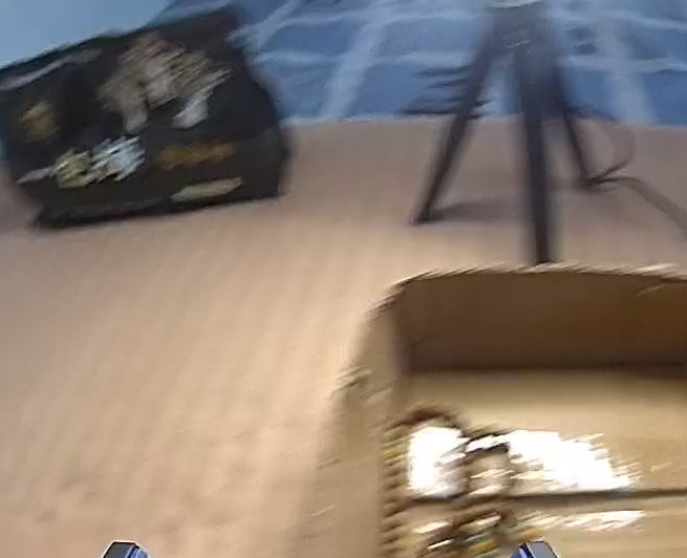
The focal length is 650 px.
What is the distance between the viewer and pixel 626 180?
17.59 inches

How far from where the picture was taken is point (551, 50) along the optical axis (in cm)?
33.8

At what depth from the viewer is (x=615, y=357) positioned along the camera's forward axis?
316 mm

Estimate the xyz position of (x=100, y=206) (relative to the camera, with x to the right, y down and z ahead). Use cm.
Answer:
(-20.2, -6.6, 51.5)

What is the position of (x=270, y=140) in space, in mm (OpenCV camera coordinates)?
(-54, -104, 473)

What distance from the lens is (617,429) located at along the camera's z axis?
0.289 metres

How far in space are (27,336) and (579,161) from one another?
16.42 inches

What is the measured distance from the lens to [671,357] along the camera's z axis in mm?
306

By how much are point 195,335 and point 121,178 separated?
17.1cm

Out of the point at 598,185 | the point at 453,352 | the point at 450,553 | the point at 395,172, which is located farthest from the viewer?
the point at 395,172

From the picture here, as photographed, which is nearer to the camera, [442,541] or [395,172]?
[442,541]

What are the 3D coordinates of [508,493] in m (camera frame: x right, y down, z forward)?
(0.075, 0.095, 0.275)

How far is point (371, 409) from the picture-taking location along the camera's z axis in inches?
11.25

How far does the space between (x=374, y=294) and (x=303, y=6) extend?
65.3 centimetres

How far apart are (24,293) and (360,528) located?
36.6cm

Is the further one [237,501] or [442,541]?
[237,501]

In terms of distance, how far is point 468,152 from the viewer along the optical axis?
502 mm

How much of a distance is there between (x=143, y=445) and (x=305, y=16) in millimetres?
700

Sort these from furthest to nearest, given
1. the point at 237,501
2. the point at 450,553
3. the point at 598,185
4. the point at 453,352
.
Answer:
the point at 598,185 > the point at 453,352 > the point at 237,501 > the point at 450,553

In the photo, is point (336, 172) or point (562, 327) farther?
point (336, 172)

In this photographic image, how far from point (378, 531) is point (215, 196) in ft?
1.038

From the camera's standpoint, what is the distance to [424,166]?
49.8 cm

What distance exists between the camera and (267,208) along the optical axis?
0.496m
